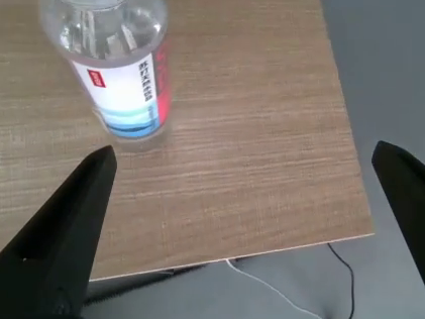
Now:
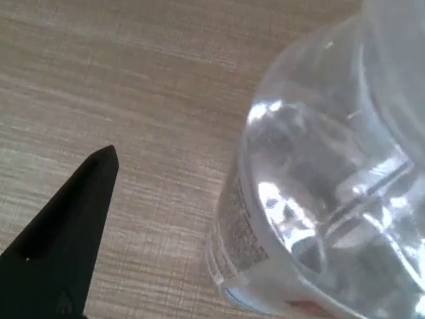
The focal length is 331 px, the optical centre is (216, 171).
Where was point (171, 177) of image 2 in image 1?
[67, 88]
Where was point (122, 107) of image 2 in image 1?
[15, 51]
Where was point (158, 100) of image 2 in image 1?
[40, 38]
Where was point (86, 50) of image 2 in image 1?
out of view
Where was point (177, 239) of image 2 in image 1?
[85, 126]
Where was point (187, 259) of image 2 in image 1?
[96, 136]
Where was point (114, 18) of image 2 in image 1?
out of view
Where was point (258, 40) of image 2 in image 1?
out of view
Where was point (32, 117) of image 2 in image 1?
out of view
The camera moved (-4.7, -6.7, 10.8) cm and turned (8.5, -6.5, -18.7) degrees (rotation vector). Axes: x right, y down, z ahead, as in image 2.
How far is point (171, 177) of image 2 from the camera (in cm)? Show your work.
Match in image 1: (67, 88)
Lens distortion: small
Without the rotation = (67, 88) rotated by (-8.5, 6.5, 18.7) degrees = (138, 106)
Shift in y = 106 - 177 = -71 px
Pixels from centre = 106 - 171 = -65 px
Depth = (focal length * move down - pixels from centre * move ahead) / shift = (331 * (-6.7) - (-65) * 10.8) / (-71) = (-2217.7 - (-702)) / (-71) = -1515.7 / (-71) = 21.3 cm
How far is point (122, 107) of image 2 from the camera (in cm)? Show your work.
Match in image 1: (15, 51)
Lens distortion: small
Without the rotation = (15, 51) rotated by (-8.5, 6.5, 18.7) degrees = (107, 62)
Shift in y = 62 - 107 = -45 px
Pixels from centre = 62 - 171 = -109 px
Depth = (focal length * move down - pixels from centre * move ahead) / shift = (331 * (-6.7) - (-109) * 10.8) / (-45) = (-2217.7 - (-1177.2)) / (-45) = -1040.5 / (-45) = 23.1 cm
